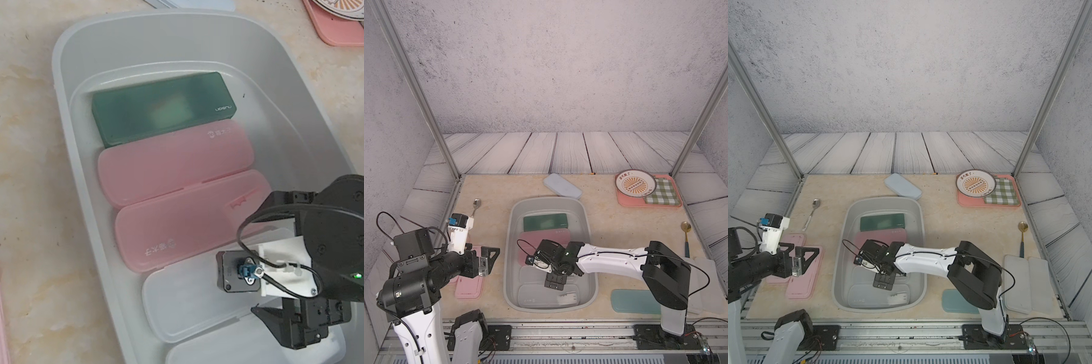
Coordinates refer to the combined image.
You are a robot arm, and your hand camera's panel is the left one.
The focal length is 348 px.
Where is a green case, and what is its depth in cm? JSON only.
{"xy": [163, 111], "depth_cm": 45.2}
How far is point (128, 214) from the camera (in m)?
0.394
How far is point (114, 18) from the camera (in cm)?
41.1
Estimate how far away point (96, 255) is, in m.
0.298
